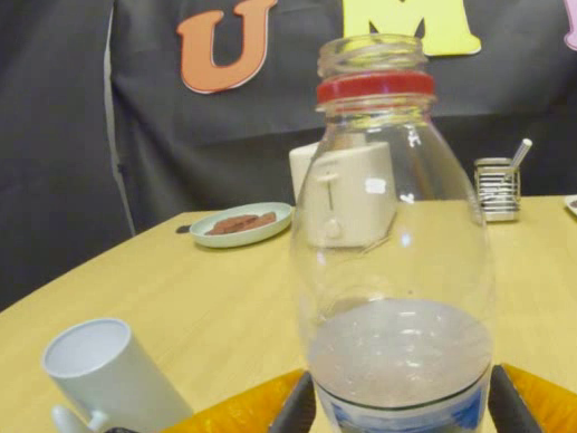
Input: Is the camera more than 2 m away from the point at (198, 12)? True or false?
Output: false
Input: Report the point-to-point distance between the point at (551, 288) and the point at (238, 288).
Output: 0.376 m
Input: checking depth order, the point at (346, 392) or the point at (212, 133) nearer the camera?
Output: the point at (346, 392)
Input: Depth reading at the point at (551, 288)?
Output: 0.302 m
Input: Measure the straight-line distance from the point at (280, 259) to the point at (198, 12).
Output: 0.972 m
